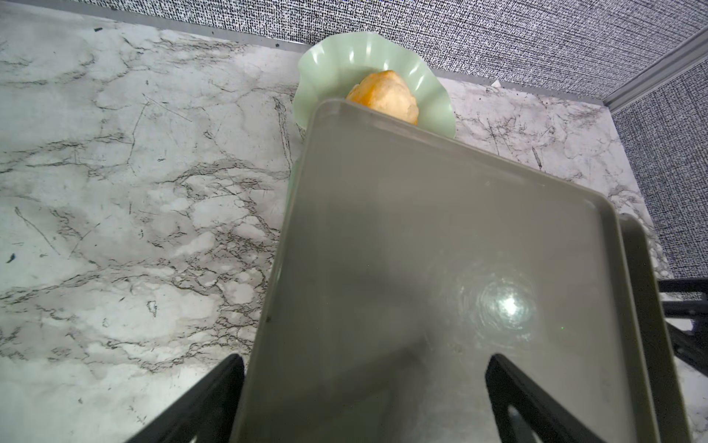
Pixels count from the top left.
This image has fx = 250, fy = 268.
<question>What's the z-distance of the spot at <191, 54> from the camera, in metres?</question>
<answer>It's 0.323m away.</answer>
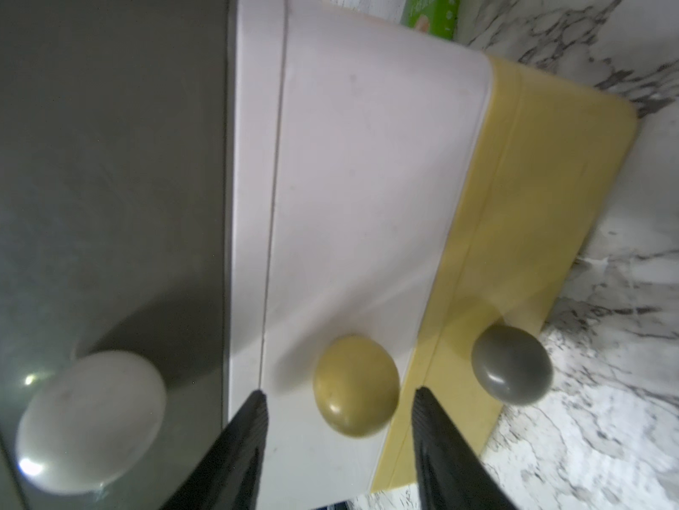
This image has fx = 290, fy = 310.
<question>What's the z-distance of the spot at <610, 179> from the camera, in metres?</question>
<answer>It's 0.112m away.</answer>
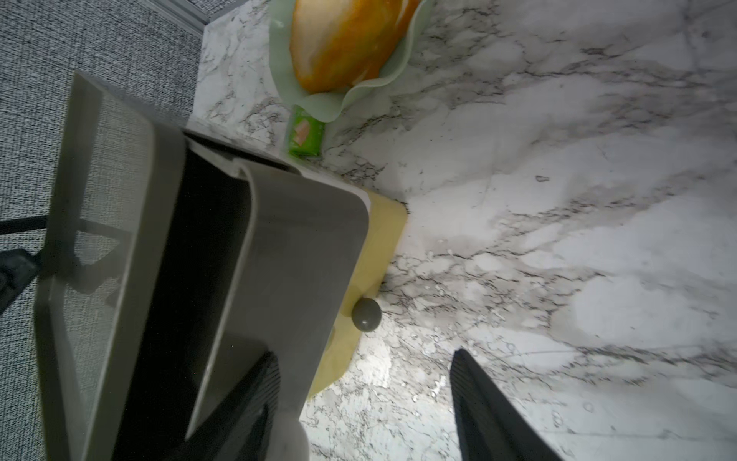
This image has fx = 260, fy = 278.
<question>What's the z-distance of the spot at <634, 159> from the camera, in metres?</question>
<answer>It's 0.176m away.</answer>
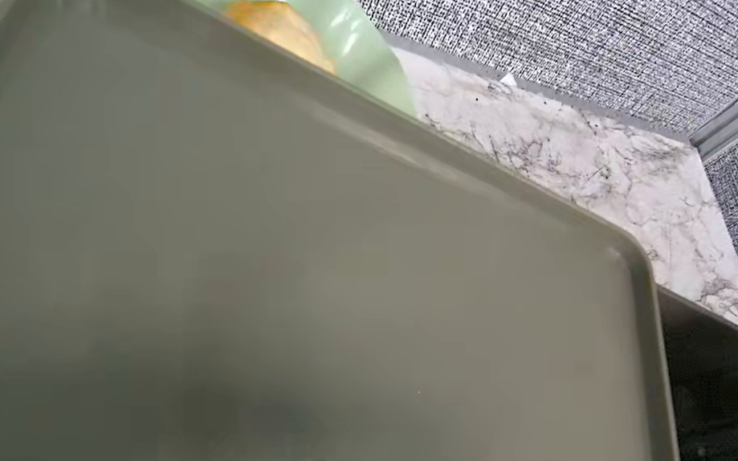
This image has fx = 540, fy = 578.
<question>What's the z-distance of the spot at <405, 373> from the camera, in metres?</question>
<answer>It's 0.127m away.</answer>
